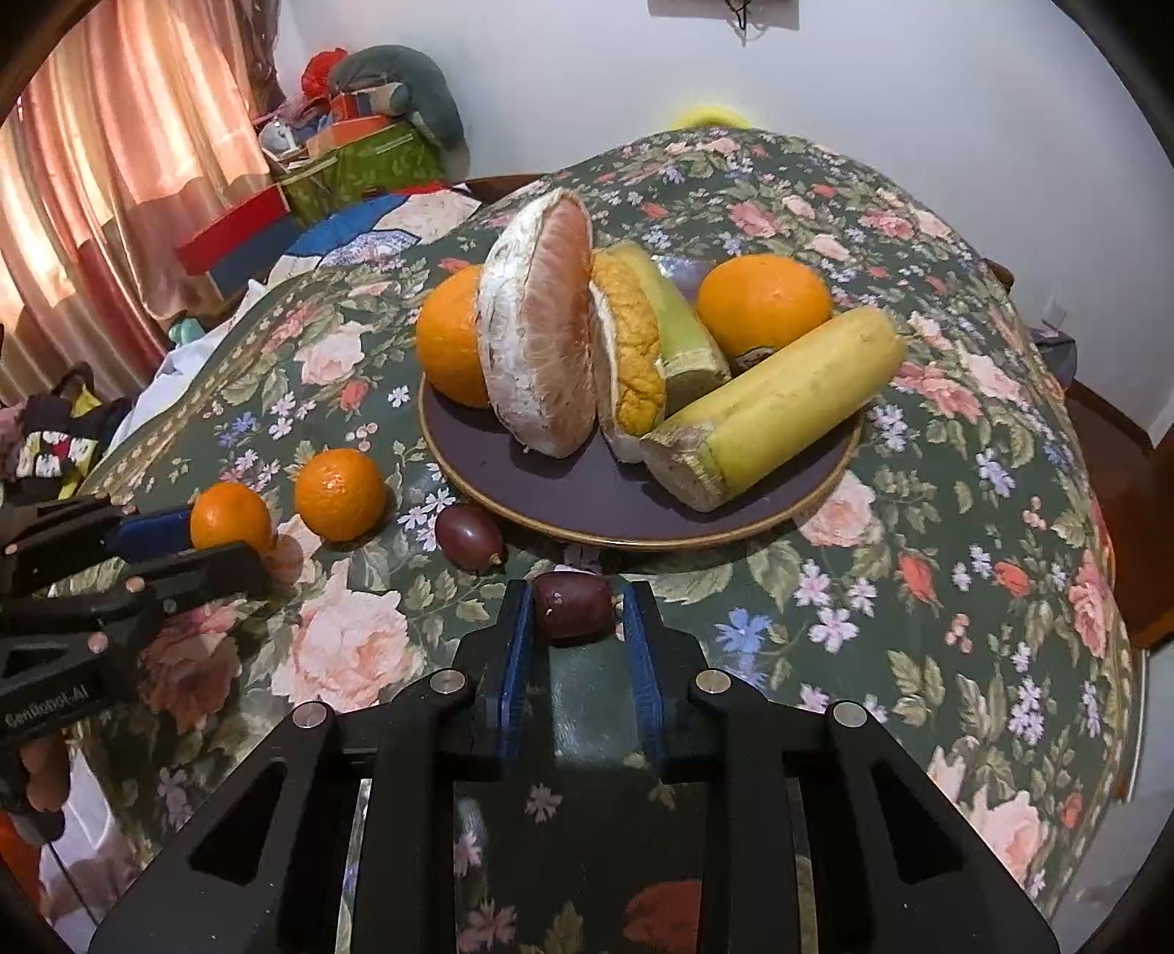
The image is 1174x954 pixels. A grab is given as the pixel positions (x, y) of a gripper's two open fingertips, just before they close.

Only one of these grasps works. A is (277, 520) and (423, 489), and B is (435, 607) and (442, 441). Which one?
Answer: A

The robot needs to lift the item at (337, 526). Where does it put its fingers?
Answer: [[291, 550], [401, 456]]

